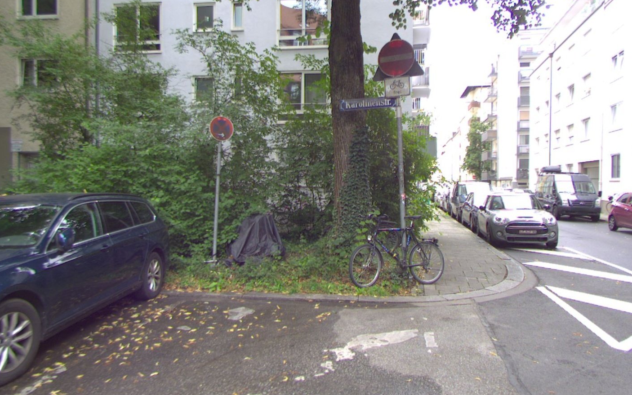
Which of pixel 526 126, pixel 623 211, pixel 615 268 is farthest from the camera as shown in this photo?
pixel 526 126

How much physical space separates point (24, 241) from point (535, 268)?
320 inches

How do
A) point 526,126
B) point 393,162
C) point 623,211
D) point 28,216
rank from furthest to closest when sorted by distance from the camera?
point 526,126 > point 623,211 > point 393,162 > point 28,216

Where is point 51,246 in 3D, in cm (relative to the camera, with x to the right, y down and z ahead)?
(-249, 44, 416)

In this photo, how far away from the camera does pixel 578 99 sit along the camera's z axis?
31.7m

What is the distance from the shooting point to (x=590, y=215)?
23.8 metres

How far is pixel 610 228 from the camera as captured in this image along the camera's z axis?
17052mm

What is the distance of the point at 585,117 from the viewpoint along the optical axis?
101 ft

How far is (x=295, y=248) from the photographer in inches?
330

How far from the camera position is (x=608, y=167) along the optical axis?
2668cm

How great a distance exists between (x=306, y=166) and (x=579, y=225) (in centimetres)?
1342

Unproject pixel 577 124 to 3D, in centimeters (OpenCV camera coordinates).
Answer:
(1856, -498, 3186)

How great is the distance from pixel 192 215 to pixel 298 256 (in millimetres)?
2014

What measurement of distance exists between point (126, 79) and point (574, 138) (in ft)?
109

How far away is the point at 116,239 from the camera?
5197mm

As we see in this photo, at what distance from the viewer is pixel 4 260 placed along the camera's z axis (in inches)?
140

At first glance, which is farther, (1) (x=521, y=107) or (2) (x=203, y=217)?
(1) (x=521, y=107)

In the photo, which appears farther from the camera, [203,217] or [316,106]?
[316,106]

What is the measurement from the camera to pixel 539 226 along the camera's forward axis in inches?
447

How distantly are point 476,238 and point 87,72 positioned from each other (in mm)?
10412

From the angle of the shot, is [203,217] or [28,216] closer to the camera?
[28,216]

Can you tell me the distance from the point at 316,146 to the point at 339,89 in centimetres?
284

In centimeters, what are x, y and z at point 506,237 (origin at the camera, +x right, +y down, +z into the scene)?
(501, 101, 1183)
